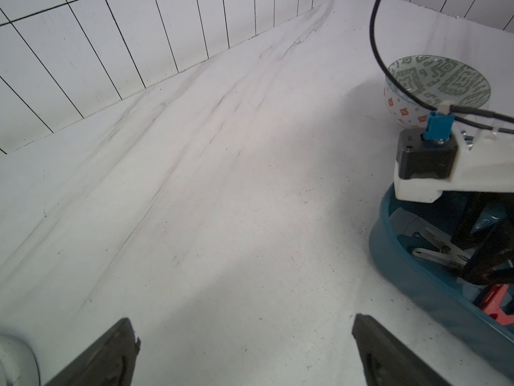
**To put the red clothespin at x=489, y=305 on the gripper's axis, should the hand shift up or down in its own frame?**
down

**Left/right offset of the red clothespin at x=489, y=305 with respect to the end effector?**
0.214 m right

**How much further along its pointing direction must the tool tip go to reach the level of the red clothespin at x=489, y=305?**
0.068 m

